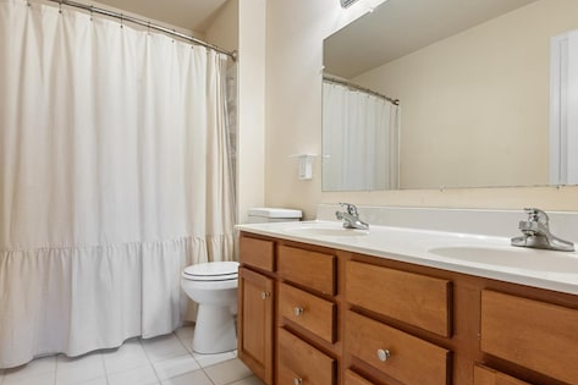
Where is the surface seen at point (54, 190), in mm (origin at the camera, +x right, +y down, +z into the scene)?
(-1308, -14, 1741)

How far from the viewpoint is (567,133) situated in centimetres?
93

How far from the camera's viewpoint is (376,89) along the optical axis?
1.51 meters

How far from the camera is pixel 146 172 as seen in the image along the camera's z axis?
1.97 meters

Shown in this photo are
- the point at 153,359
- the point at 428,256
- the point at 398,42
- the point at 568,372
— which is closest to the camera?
the point at 568,372

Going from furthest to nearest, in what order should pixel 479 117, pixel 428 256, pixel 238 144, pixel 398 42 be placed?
pixel 238 144, pixel 398 42, pixel 479 117, pixel 428 256

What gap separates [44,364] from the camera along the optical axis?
1.70 m

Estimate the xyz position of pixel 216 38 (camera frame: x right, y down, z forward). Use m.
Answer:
(-0.60, -1.30, 2.60)

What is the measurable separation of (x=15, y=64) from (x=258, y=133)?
1427 millimetres

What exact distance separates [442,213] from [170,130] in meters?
1.71

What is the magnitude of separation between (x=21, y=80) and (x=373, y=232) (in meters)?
1.99

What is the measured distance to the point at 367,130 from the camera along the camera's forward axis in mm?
1585

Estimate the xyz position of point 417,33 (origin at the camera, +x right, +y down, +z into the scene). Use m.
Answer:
(0.56, -0.69, 1.34)

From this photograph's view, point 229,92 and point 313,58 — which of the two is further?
point 229,92

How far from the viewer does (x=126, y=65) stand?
1932 mm

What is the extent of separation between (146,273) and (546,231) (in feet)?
6.50

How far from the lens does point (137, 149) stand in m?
1.97

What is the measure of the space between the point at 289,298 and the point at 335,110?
1.06m

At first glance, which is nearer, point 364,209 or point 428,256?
point 428,256

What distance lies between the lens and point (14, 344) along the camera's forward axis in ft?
5.29

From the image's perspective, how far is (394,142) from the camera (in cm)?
143

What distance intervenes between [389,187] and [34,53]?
202cm

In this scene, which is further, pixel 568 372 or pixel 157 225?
pixel 157 225
